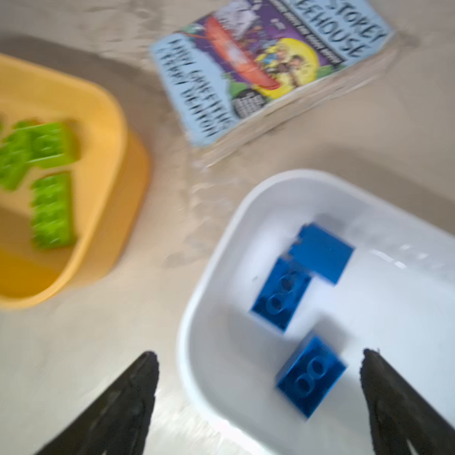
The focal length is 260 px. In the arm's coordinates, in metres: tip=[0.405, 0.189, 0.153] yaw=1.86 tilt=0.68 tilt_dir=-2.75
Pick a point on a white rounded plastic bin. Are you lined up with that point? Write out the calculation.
White rounded plastic bin: pixel (206, 284)
Where the gripper would land if it went straight down: (272, 326)
Offset right in the image ≈ -0.041 m
Offset up in the image ≈ 0.029 m
Image right, in the arm's axes = (cos(yaw), sin(yaw)) = (cos(1.86), sin(1.86)) = (-0.285, 0.958)
Image up, in the arm's axes = (-sin(yaw), cos(yaw)) = (-0.958, -0.285)
Move = offset right × image right + offset up × image up = -0.041 × (-0.285, 0.958) + 0.029 × (-0.958, -0.285) = (-0.016, -0.048) m
Target = tip + move = (0.405, 0.189) + (-0.016, -0.048) = (0.389, 0.141) m
Distance to move = √((-0.016)² + (-0.048)²) = 0.051 m
Lined up (within 0.02 m)? 0.051 ≥ 0.02, so no
